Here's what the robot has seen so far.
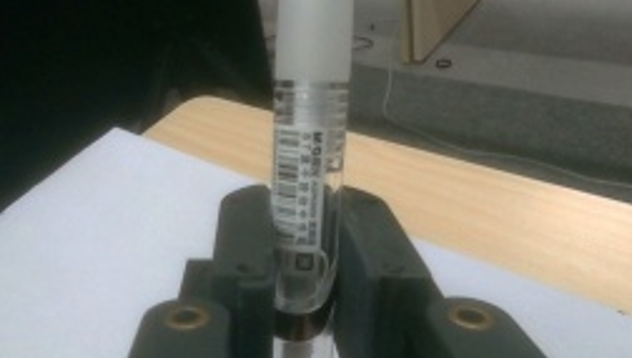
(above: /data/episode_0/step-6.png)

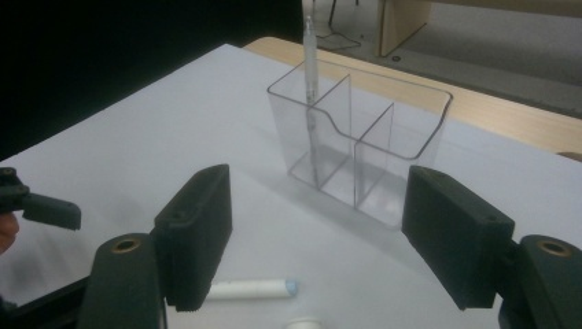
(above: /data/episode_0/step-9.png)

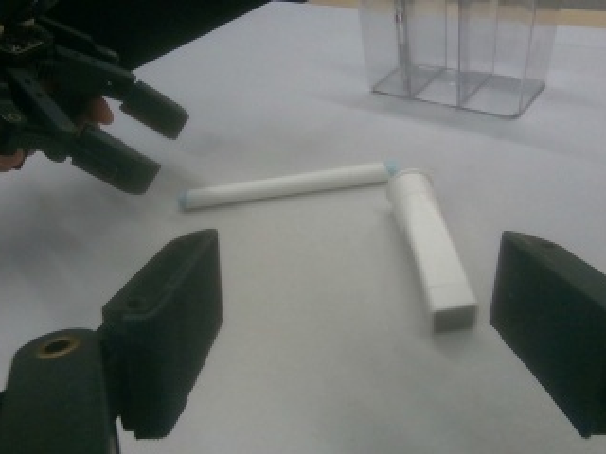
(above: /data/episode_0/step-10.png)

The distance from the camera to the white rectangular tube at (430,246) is 18.8 centimetres.
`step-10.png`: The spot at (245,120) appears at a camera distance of 36.7 centimetres.
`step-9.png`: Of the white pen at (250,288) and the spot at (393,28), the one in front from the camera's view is the white pen at (250,288).
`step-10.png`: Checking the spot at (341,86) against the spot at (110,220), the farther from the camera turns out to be the spot at (341,86).
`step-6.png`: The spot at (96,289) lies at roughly 32.9 centimetres from the camera.
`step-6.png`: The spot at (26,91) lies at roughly 97.9 centimetres from the camera.
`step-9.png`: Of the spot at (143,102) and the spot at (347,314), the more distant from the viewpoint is the spot at (143,102).
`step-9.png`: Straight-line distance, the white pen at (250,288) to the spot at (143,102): 36.2 centimetres.
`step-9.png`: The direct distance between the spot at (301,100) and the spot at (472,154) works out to 18.2 centimetres.
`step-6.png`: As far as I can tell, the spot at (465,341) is 6.5 centimetres from the camera.
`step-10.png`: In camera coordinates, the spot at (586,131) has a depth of 25.5 centimetres.
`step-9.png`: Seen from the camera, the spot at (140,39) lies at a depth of 97.4 centimetres.
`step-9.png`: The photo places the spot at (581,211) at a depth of 24.2 centimetres.
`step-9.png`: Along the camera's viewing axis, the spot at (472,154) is 29.8 centimetres out.
